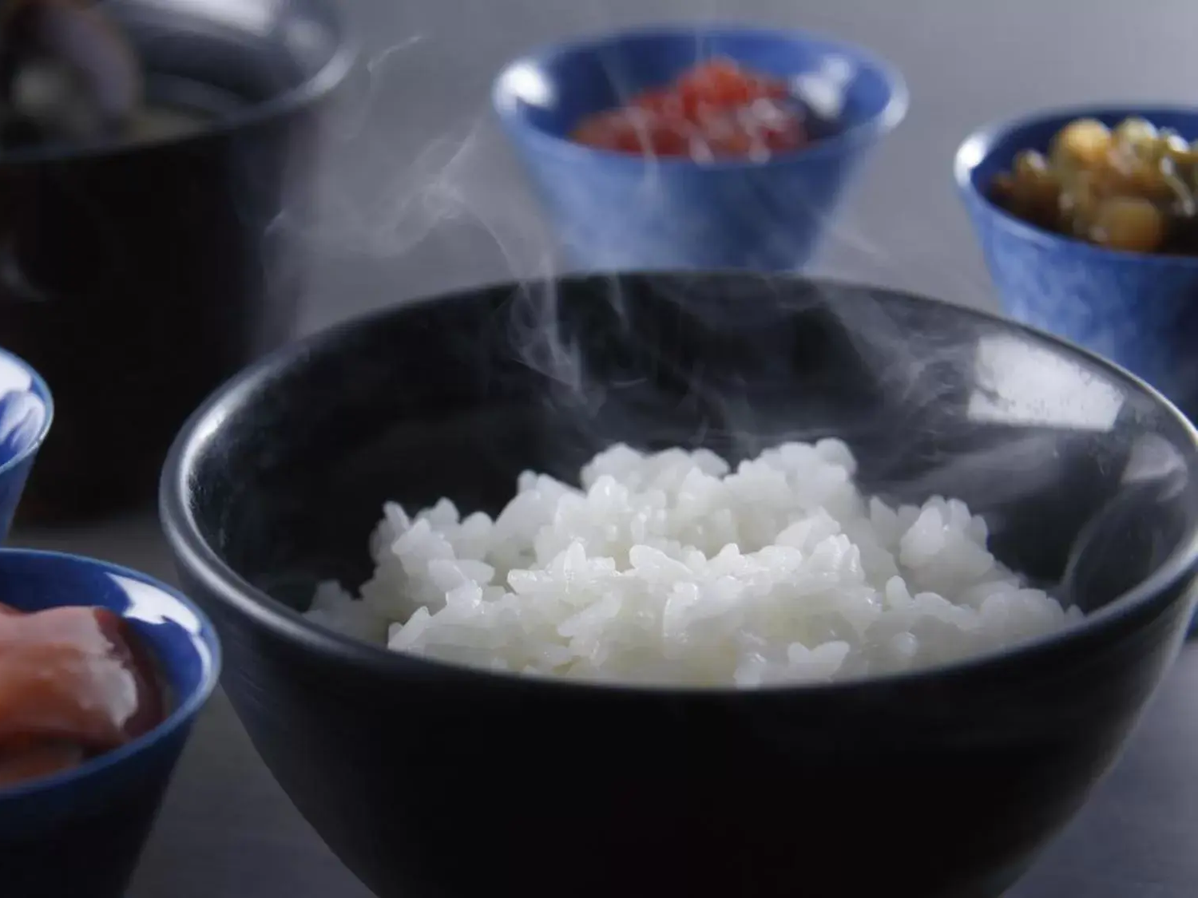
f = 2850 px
How far from the camera would you say the red fish roe at (702, 118) is? [inches]
Answer:
18.6 inches
size check: the red fish roe at (702, 118) or the small blue bowl at (686, 188), which wins?
Answer:
the small blue bowl
Given the small blue bowl at (686, 188) and the steaming white rice at (691, 575), return the one closer to the camera.
Answer:
the steaming white rice
